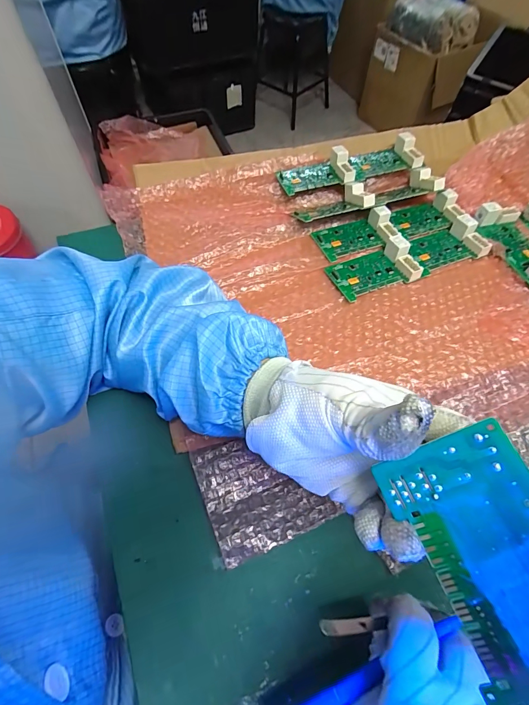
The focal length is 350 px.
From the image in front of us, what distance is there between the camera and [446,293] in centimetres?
39.7

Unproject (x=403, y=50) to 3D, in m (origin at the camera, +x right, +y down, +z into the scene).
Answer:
(0.661, -1.436, 1.688)

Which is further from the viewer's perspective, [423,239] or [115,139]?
[115,139]

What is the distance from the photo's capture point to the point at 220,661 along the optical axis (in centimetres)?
25.3

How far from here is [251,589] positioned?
0.894 ft

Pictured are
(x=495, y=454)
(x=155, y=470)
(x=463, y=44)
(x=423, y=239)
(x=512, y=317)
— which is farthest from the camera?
(x=463, y=44)

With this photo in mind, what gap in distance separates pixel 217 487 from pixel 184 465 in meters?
0.038

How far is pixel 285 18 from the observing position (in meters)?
1.754

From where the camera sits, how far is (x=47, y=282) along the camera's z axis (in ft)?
0.872

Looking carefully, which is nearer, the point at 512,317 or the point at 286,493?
the point at 286,493

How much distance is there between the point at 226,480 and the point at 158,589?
94 millimetres

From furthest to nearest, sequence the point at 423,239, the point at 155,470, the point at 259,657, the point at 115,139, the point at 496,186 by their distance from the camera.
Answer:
the point at 115,139, the point at 496,186, the point at 423,239, the point at 155,470, the point at 259,657

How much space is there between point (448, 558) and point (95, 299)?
0.279m

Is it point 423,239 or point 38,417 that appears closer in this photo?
point 38,417

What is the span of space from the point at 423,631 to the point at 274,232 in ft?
1.295

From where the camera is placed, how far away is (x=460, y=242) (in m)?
0.437

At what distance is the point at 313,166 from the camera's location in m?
0.498

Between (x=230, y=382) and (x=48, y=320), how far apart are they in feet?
0.453

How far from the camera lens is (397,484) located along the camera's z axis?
0.168 meters

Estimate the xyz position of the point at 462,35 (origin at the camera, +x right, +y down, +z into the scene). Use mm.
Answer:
(956, -1528, 1712)

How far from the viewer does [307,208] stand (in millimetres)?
481

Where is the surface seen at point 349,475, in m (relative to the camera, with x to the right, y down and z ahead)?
(0.050, 0.073, 0.210)
